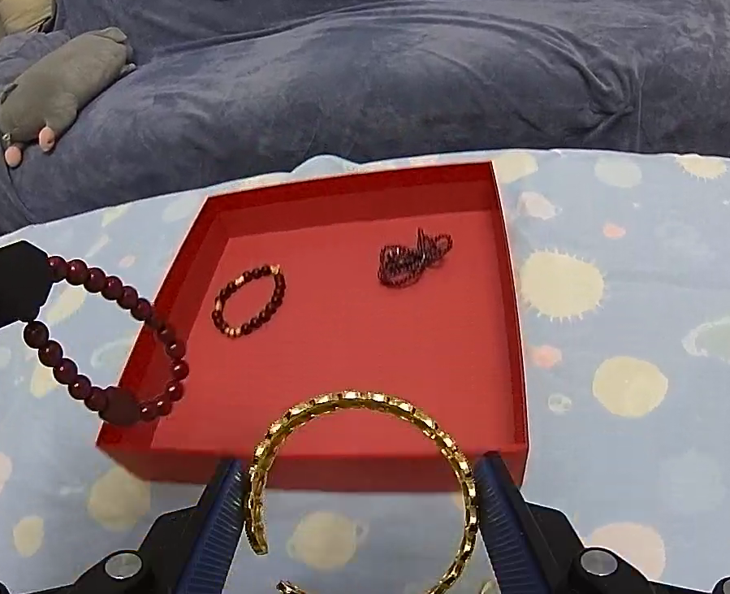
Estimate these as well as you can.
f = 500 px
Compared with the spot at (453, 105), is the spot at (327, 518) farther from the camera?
Nope.
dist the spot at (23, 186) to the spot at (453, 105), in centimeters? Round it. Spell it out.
Ninety-nine centimetres.
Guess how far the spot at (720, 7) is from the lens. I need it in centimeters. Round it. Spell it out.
Seventy-two centimetres.
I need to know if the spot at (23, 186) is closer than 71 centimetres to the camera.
Nope.
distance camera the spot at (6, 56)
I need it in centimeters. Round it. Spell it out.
One hundred ten centimetres.
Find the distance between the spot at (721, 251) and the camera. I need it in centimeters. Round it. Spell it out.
Thirty-two centimetres.
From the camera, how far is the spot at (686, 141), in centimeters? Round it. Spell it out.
Seventy-five centimetres.
